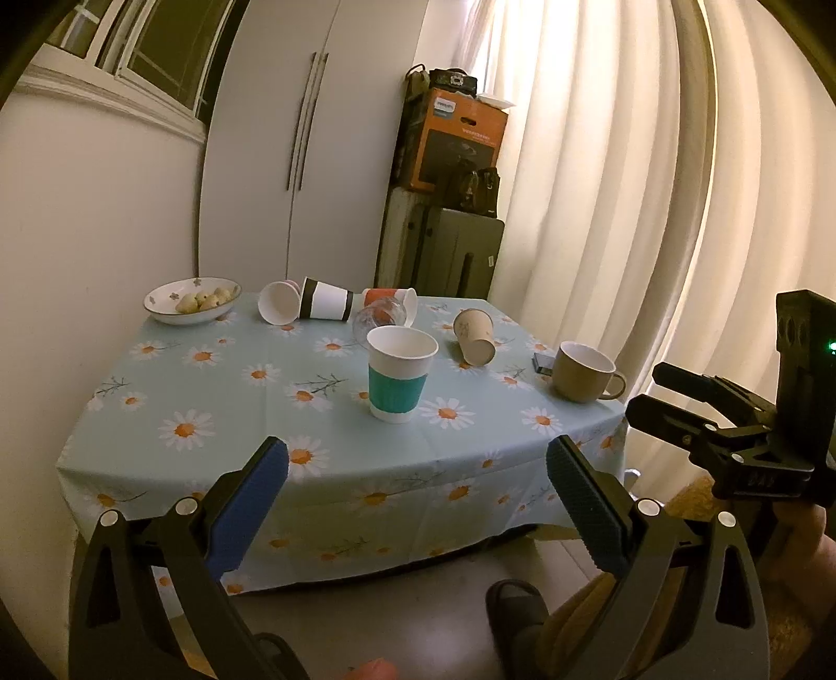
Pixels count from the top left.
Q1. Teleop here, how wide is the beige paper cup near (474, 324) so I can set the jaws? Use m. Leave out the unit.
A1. 0.055

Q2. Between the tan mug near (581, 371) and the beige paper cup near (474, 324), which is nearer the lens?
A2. tan mug

